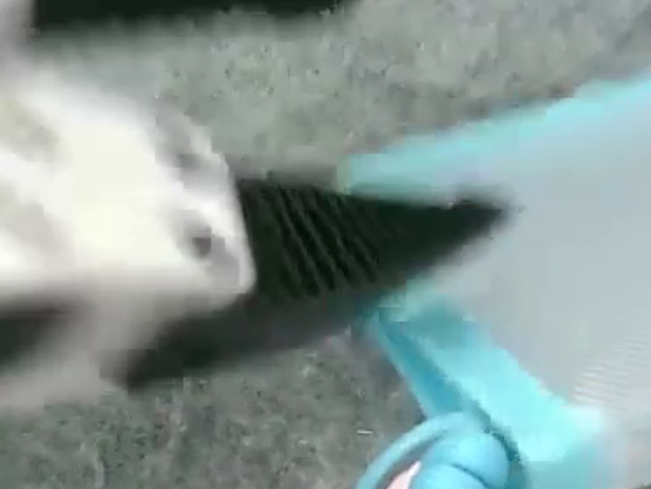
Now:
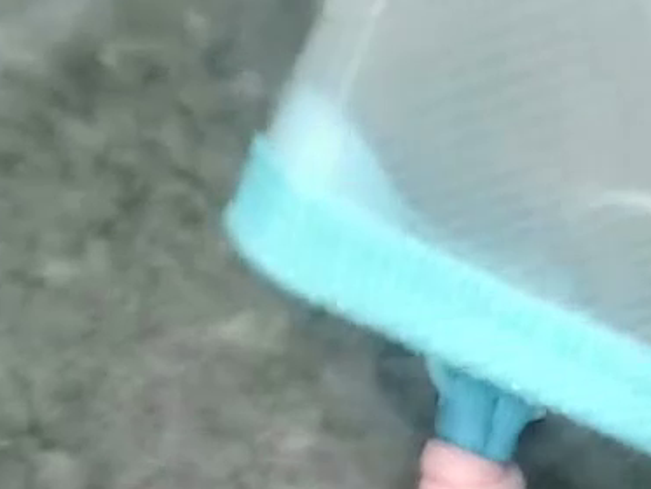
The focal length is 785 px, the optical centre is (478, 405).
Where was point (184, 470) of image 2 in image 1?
[244, 401]
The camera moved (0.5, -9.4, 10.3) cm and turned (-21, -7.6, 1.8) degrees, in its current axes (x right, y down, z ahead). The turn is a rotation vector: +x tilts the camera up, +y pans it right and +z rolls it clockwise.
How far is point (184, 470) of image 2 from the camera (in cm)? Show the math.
In image 1: (244, 401)
Lens distortion: small
Corrected for the turn = (244, 401) rotated by (21, 7.6, -1.8) degrees = (338, 110)
Parallax in y = 110 - 470 = -360 px
Pixels from centre = 110 - 405 = -295 px
Depth = (focal length · move down - pixels from centre · move ahead) / parallax = (785 · (-9.4) - (-295) · 10.3) / (-360) = (-7379 - (-3038.5)) / (-360) = -4340.5 / (-360) = 12.1 cm
